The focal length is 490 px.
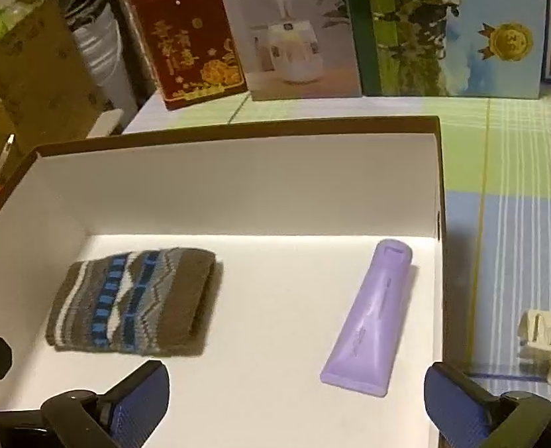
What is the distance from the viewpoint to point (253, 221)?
409 mm

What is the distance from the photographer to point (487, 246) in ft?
1.200

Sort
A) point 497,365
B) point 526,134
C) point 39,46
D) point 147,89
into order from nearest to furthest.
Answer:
point 497,365 < point 526,134 < point 39,46 < point 147,89

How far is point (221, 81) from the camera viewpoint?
1.910 feet

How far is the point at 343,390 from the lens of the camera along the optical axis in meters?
0.310

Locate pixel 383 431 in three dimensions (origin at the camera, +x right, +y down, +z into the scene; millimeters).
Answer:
(67, 129, 284)

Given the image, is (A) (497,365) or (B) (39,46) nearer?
(A) (497,365)

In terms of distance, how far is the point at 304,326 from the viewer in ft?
1.152

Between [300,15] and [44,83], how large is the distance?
84.3 centimetres

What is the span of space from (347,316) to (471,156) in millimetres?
208

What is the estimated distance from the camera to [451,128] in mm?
474

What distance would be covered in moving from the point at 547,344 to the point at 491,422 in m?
0.207

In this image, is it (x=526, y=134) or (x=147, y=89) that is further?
(x=147, y=89)

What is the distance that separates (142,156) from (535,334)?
12.11 inches

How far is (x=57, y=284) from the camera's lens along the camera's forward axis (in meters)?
0.427

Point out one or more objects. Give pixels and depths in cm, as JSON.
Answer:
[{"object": "box", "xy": [232, 149], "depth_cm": 35.6}]

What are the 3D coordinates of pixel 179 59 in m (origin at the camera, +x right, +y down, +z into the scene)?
(-0.114, -0.194, 0.555)

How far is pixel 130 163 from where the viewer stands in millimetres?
386
